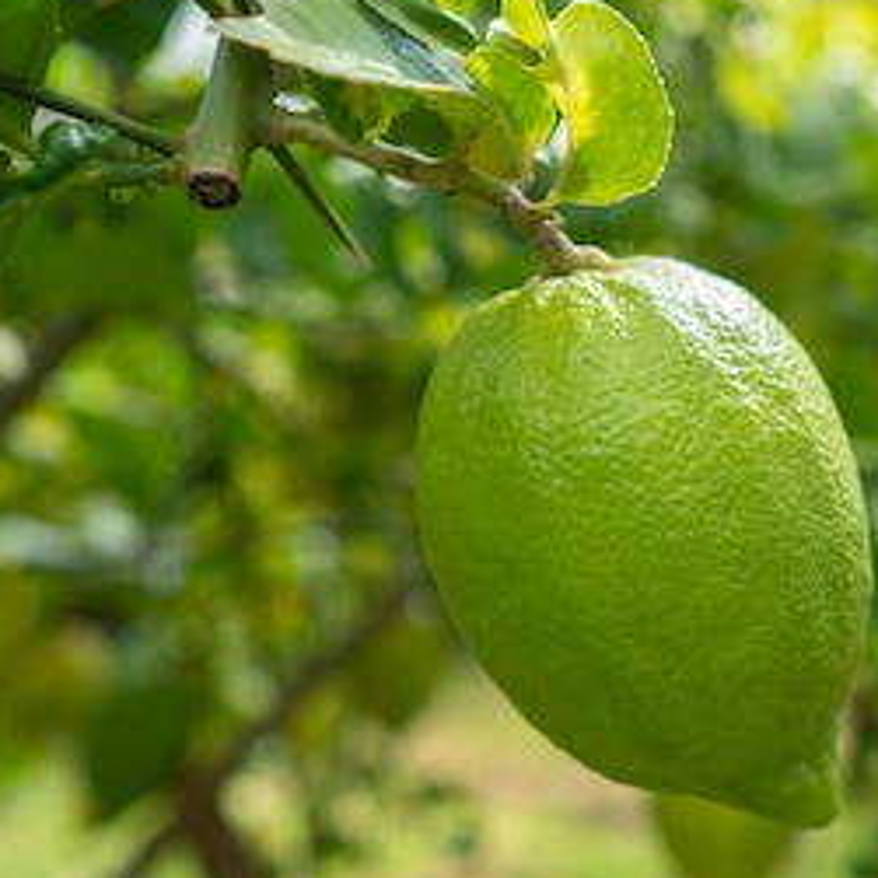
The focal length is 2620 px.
> How far from the camera would you say the green lemon at (648, 533) is in cm?
It's 36.5 cm away.
> camera to the fruit stem distance pls
In cm, please.
36.1 cm, roughly.
> How far into the scene is the dark green leaf at (344, 36), counting from the camera in cm?
Maybe 33.5 cm.
